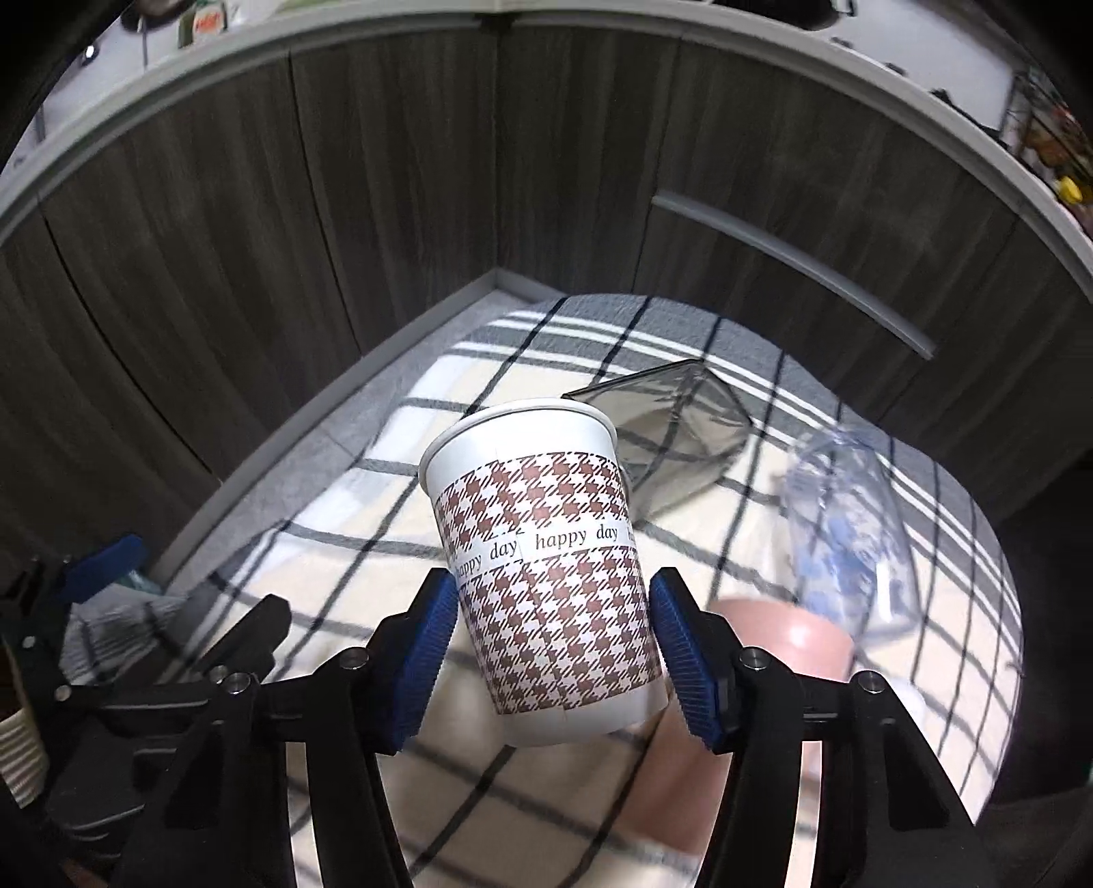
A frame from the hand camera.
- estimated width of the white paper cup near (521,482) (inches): 1.9
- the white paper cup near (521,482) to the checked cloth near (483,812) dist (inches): 6.3
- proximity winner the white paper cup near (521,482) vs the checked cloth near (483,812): white paper cup
